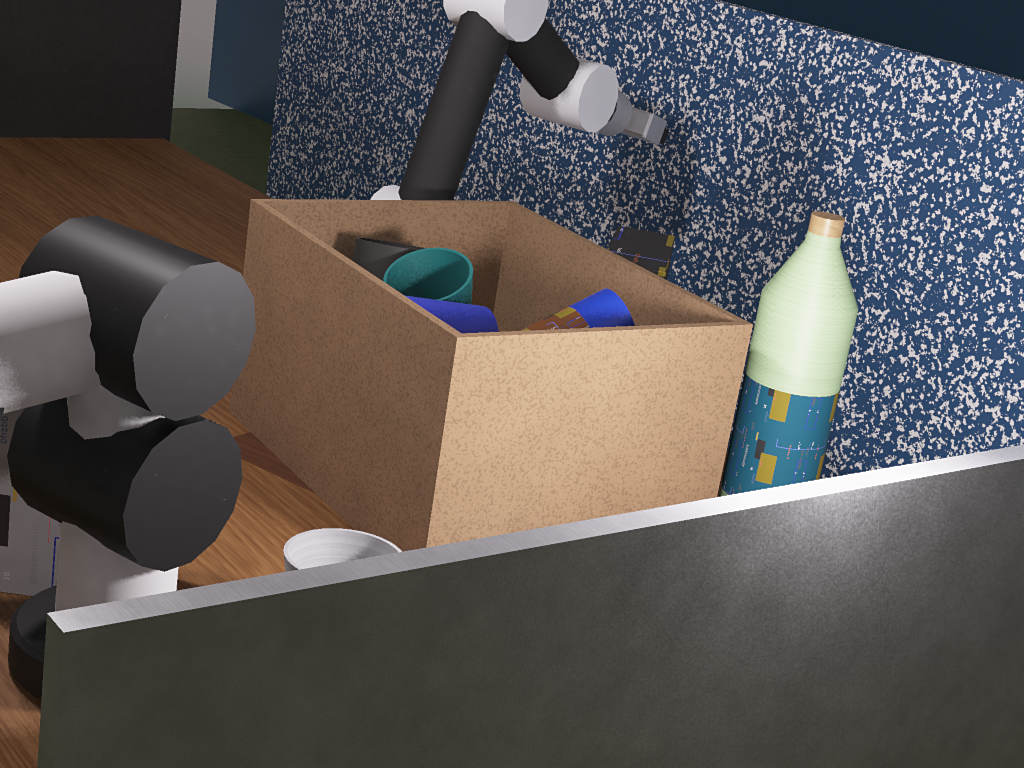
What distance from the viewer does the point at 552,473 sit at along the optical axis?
1368 millimetres

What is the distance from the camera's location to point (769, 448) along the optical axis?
4.898 feet

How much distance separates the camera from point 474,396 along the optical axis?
4.250 ft

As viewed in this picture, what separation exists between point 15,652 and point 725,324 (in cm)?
64.6

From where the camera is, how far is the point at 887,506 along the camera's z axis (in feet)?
3.666

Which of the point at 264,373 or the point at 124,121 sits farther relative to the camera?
the point at 124,121

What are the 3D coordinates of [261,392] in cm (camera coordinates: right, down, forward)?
(-24.1, 0.8, 158.0)

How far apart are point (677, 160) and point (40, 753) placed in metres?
1.451

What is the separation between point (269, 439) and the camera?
1.570 metres

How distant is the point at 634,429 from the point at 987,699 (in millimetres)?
358

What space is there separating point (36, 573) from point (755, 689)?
0.538m

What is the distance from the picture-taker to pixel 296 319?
150.5cm

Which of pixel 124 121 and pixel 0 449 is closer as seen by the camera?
pixel 0 449

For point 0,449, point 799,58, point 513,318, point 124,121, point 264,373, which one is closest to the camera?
point 0,449

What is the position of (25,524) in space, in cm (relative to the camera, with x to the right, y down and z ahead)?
(-36.0, 10.4, 121.4)

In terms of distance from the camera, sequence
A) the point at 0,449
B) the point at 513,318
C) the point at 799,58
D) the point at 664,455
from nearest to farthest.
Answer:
the point at 0,449, the point at 664,455, the point at 513,318, the point at 799,58

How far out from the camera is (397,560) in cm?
88.3

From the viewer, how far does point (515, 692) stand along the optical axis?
0.959 metres

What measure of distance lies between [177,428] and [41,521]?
0.220m

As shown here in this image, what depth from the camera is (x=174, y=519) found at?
1.079 metres

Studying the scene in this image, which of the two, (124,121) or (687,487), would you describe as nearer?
(687,487)

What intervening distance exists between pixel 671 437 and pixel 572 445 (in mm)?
105

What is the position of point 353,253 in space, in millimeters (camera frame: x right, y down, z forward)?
(-155, -128, 1609)
